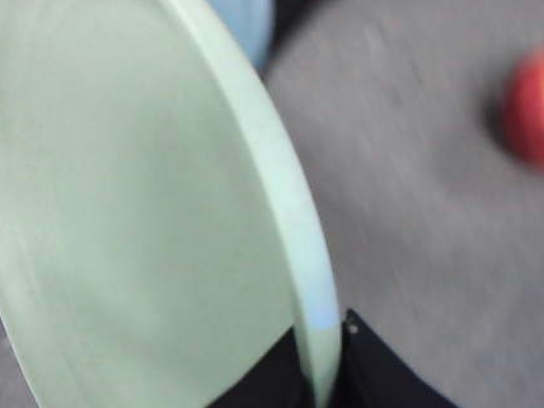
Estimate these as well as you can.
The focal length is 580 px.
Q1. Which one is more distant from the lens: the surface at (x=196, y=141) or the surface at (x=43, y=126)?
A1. The surface at (x=43, y=126), by depth.

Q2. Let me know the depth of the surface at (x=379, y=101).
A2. Roughly 0.412 metres from the viewpoint.

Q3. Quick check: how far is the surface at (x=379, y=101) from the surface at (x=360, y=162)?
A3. It comes to 0.048 metres.

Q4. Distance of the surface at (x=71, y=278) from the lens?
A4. 0.221 metres, roughly.

